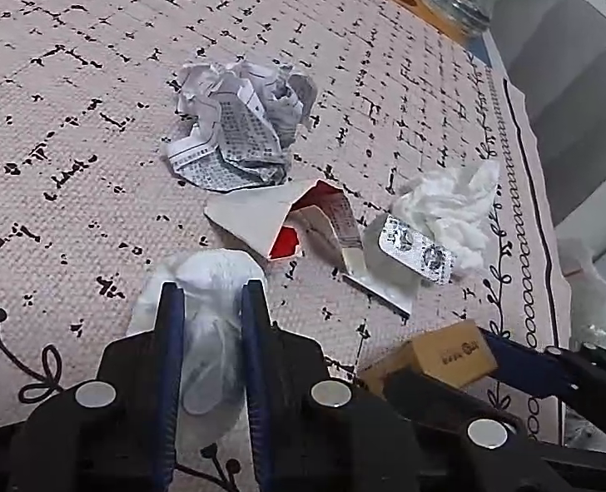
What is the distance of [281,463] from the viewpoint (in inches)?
2.96

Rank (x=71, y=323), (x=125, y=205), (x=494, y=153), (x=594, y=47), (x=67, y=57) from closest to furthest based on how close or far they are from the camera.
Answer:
(x=71, y=323) < (x=125, y=205) < (x=67, y=57) < (x=494, y=153) < (x=594, y=47)

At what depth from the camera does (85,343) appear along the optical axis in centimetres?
15.8

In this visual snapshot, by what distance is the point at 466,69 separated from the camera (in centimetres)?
54.7

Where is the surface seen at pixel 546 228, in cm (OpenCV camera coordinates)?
(21.1, -0.8, 40.7)

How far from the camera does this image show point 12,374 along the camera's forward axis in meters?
0.14

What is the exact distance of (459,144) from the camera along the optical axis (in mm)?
402

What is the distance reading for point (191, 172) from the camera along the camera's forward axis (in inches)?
8.84

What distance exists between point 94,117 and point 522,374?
22.5 cm

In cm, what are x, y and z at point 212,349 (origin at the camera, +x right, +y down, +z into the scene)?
(-2.2, 2.7, 12.7)

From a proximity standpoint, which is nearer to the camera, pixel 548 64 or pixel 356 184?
pixel 356 184

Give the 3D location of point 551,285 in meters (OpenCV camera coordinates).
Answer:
(0.186, 0.035, 0.349)

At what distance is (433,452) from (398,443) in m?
0.01

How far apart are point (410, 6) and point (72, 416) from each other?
2.163 feet

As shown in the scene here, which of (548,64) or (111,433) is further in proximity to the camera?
(548,64)

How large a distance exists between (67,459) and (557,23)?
109.7 cm

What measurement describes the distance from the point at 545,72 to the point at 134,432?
1.04 metres

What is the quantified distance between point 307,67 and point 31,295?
261 mm

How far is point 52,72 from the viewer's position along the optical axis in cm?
22.1

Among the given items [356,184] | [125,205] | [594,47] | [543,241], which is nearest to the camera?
[125,205]

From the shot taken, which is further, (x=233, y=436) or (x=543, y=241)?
(x=543, y=241)

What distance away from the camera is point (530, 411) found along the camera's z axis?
9.94 inches

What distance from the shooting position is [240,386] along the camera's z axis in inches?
5.02
